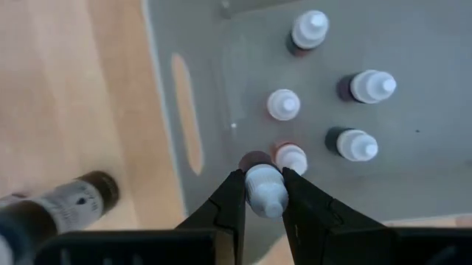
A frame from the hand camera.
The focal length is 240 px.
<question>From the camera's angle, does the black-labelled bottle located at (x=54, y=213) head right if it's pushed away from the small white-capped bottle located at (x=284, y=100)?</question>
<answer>no</answer>
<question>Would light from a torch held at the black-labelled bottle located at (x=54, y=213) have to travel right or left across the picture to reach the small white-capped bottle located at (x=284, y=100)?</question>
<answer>right</answer>
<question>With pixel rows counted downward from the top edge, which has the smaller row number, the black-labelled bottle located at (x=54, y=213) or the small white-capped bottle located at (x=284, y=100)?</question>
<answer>the small white-capped bottle</answer>
